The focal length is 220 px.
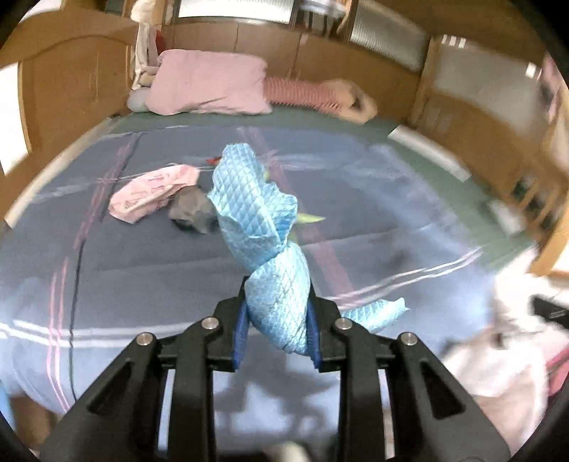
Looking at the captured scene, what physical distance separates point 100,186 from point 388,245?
0.53 metres

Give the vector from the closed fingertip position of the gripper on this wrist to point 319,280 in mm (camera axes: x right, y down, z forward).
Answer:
(52, 27, 123)

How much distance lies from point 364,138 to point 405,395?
885mm

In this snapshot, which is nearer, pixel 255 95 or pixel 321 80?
pixel 255 95

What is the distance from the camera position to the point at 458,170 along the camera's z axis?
0.89 m

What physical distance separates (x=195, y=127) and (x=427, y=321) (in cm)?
70.7

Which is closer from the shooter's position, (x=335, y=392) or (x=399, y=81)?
(x=335, y=392)

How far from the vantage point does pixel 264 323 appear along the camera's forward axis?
3.78 inches

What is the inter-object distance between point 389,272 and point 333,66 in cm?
143.4

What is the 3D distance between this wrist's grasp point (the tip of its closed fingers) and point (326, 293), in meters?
0.13

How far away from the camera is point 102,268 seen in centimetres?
20.2

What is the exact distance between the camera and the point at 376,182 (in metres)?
0.48

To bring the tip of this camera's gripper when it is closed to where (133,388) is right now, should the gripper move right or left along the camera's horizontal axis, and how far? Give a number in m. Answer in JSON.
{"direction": "left", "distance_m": 0.042}

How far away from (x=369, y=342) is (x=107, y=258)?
288mm

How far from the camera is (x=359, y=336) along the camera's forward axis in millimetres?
69

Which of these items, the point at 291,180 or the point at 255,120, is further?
the point at 255,120

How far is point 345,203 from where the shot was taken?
1.251 feet

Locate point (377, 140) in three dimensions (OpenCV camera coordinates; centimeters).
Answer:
(43.8, -38.1, 81.2)

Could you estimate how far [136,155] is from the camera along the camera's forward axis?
1.329ft

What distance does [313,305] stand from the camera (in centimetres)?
9.2

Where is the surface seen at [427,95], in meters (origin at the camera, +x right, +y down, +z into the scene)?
(1.227, -1.082, 1.201)

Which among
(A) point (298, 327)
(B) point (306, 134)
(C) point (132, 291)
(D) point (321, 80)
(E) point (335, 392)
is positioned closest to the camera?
(A) point (298, 327)

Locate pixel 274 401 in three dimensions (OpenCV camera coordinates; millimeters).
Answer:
(-2, 151, 148)

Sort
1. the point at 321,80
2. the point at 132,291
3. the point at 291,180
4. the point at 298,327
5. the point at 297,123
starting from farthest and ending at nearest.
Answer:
the point at 321,80 > the point at 297,123 > the point at 291,180 > the point at 132,291 > the point at 298,327

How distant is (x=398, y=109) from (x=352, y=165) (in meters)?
1.43

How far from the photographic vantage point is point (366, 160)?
572 millimetres

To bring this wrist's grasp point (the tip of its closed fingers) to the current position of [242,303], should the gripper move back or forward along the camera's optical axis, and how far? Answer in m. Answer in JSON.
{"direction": "back", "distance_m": 0.034}
